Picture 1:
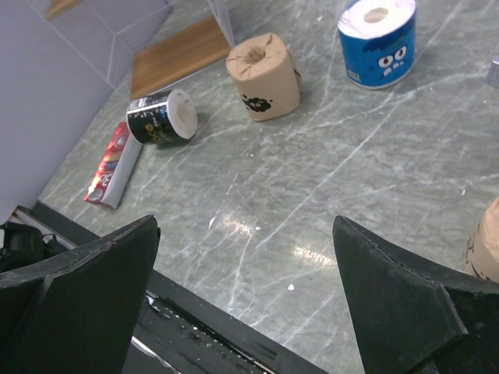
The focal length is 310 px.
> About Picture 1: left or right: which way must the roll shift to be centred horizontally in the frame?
left
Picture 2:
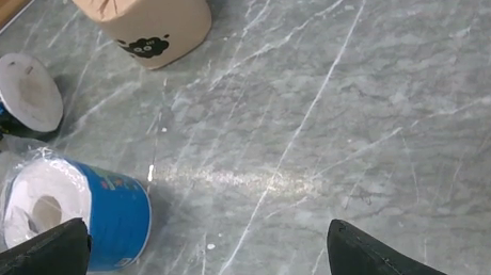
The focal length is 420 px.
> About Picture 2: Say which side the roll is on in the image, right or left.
left
